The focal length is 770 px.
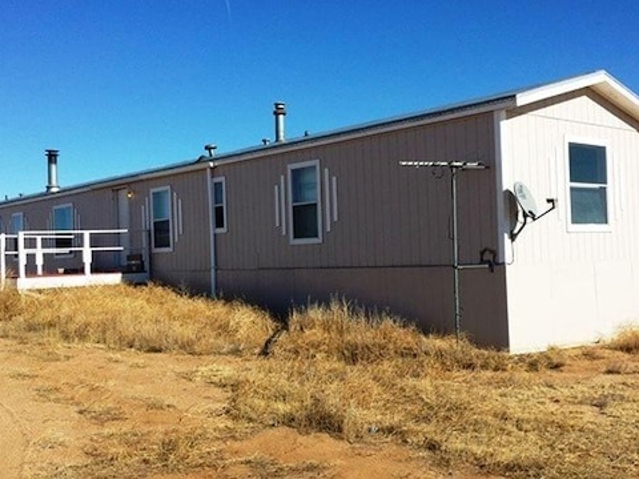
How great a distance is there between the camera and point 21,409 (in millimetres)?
7386

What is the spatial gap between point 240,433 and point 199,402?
1.40m

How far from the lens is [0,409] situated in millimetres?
7351

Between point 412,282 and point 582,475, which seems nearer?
point 582,475

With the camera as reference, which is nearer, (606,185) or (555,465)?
(555,465)

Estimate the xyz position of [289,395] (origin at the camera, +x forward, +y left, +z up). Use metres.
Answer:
(7.48, 0.29, -1.51)

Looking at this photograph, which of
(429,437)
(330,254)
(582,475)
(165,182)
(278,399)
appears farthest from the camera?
(165,182)

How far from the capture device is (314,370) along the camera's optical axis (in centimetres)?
888

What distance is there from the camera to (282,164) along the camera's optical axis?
14480 millimetres

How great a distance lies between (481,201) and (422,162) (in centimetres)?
103

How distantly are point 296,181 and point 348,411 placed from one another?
8135mm

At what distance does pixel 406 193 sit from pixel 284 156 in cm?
324

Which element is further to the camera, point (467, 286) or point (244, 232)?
point (244, 232)

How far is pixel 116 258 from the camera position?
1997cm

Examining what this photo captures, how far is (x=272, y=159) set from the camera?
14813 mm

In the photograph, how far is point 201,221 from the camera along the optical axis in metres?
16.9

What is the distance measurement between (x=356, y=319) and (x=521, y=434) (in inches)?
228

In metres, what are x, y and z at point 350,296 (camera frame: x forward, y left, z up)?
(13.09, -0.53, -0.96)

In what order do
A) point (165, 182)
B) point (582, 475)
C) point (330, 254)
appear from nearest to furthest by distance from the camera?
point (582, 475)
point (330, 254)
point (165, 182)

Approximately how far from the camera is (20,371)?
9.40 metres

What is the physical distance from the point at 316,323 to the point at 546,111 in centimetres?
467

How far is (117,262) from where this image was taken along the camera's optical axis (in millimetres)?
19918

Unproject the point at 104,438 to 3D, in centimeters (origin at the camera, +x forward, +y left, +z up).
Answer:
(632, 175, -162)
